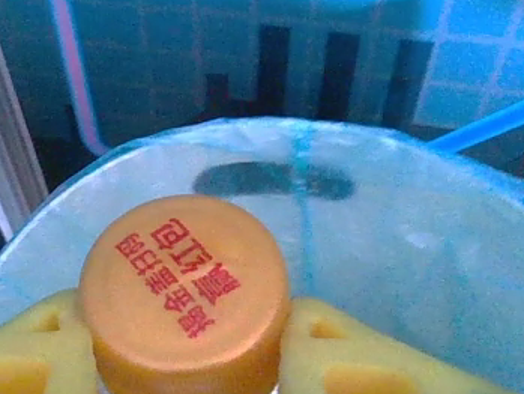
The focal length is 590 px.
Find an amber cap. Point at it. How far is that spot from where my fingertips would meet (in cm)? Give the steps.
Where the fingertips would meet: pixel (188, 336), depth ≈ 9.3 cm
Amber cap: pixel (185, 290), depth ≈ 8.0 cm
Forward = object depth − fingertip depth = 8.0 − 9.3 = -1.3 cm
Right of the fingertips ≈ -0.1 cm
Down from the fingertips ≈ -1.1 cm
Straight-line distance = √(forward² + right² + down²) = √((-1.3)² + (-0.1)² + (-1.1)²) = 1.7 cm
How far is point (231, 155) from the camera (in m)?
0.31
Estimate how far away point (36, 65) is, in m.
0.45
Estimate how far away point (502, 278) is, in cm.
25.8
